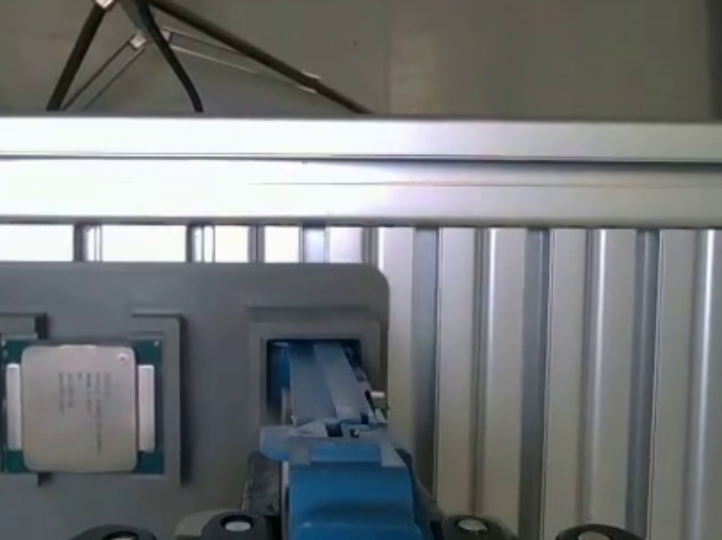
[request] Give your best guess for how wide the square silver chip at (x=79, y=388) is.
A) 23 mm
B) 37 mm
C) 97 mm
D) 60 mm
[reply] B
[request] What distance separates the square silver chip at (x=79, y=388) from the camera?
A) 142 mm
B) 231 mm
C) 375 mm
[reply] B
